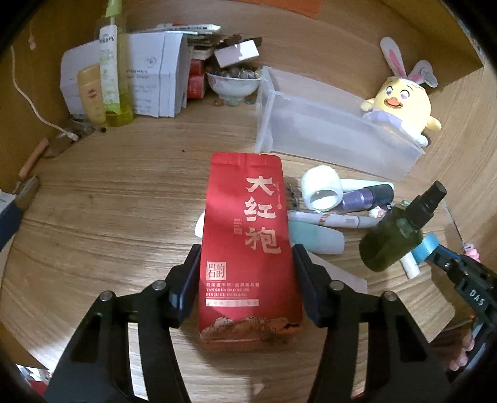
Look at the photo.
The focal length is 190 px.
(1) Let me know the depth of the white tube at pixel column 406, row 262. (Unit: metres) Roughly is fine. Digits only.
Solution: 0.14
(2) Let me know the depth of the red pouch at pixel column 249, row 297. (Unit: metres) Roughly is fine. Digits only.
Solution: 0.09
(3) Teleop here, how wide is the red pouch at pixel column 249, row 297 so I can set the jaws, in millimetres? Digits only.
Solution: 52
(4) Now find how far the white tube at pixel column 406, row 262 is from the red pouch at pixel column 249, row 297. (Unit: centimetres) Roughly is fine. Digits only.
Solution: 17
